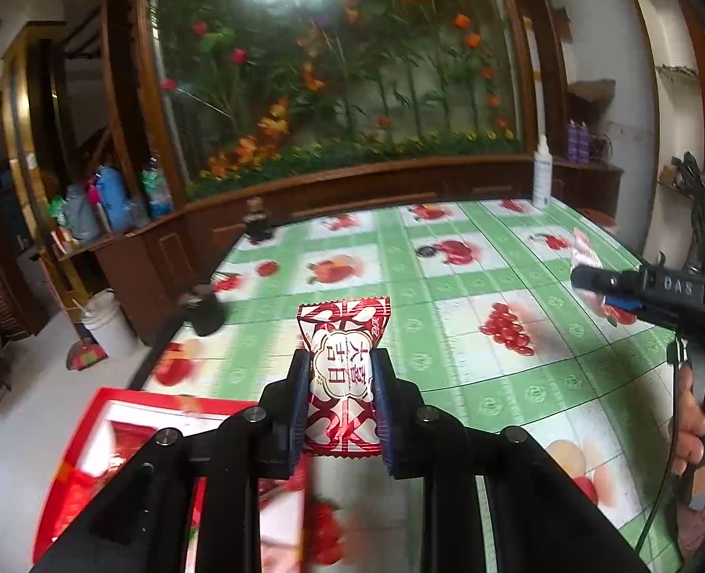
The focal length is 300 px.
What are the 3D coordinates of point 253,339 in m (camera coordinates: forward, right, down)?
(0.361, -0.125, 0.068)

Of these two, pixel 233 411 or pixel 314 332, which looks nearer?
pixel 314 332

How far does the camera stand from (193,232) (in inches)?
52.58

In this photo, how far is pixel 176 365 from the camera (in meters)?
0.330

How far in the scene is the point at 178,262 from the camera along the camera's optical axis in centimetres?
134.1

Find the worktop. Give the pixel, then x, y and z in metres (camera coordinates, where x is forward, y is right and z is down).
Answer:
(499, 398), at (0.238, 0.137, 0.104)

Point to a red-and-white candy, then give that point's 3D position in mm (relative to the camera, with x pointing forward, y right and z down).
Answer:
[343,371], at (110, -3, 33)

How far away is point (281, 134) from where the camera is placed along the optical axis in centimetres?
117.4

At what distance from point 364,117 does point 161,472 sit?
1.399 m

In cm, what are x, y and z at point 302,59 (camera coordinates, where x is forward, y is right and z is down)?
(98.9, -20.4, -97.8)

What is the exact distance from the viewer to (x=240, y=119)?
112.8cm

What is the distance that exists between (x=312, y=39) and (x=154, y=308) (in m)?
1.583

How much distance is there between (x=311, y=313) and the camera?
129mm

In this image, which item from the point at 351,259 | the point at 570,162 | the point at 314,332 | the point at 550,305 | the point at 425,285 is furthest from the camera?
the point at 570,162

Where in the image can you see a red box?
(83, 451)

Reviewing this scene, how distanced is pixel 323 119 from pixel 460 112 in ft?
2.162

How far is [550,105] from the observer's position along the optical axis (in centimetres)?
109.6

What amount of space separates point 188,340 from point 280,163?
1.099 meters

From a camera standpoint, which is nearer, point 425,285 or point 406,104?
point 425,285

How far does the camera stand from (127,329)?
1.484 meters
